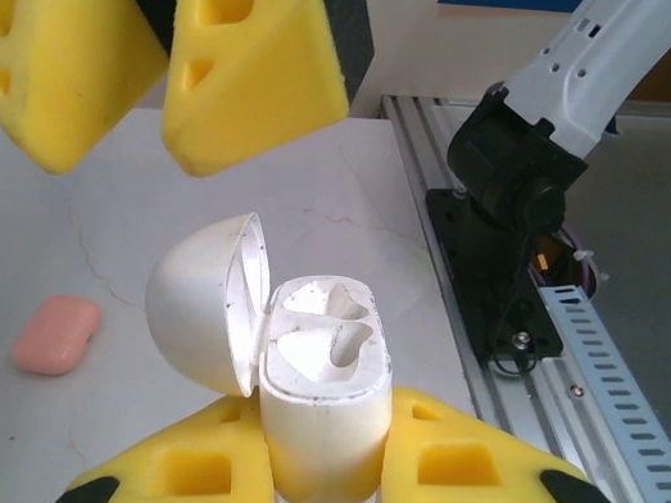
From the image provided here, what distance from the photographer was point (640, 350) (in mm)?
416

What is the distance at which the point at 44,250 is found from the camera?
1.368 feet

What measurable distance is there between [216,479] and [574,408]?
0.358 metres

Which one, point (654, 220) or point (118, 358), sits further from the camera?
point (654, 220)

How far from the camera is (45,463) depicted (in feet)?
0.982

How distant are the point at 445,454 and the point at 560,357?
0.366 metres

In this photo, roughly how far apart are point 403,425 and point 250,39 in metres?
0.067

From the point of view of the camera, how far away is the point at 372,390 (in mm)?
71

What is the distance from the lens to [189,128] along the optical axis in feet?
0.288

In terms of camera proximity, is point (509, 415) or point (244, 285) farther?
point (509, 415)

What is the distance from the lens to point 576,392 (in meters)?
0.375

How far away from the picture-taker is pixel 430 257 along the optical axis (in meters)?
0.463

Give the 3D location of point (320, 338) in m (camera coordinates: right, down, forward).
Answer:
(-0.002, 0.014, 0.080)

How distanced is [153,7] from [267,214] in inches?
13.59

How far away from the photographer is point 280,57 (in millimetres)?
88

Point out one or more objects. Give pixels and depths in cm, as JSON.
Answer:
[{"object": "salmon-pink case", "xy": [57, 334], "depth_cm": 34.1}, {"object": "white charging case", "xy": [323, 420], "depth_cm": 6.9}]

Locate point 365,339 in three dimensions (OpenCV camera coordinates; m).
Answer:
(0.005, 0.014, 0.083)

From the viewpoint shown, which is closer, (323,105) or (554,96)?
(323,105)
